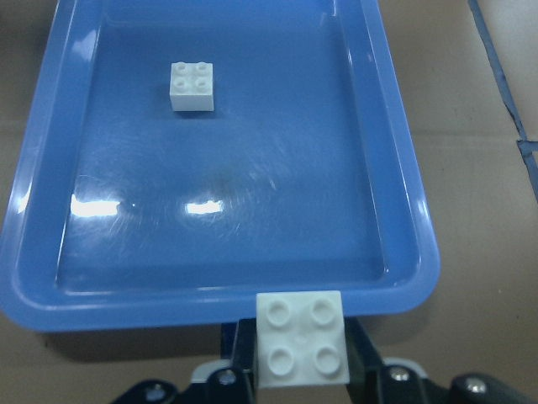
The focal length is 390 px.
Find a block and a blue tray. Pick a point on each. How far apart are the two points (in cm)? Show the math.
Block: at (299, 324), depth ≈ 14.4 cm
Blue tray: at (152, 216), depth ≈ 27.2 cm
Difference across the image ≈ 9.9 cm
Depth difference = 27.2 - 14.4 = 12.8 cm
Distance = sqrt(difference across the image^2 + depth difference^2) = sqrt(9.9^2 + 12.8^2) = 16.2 cm
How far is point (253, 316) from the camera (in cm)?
22.0
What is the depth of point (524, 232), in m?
0.288
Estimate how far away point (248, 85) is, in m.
0.328
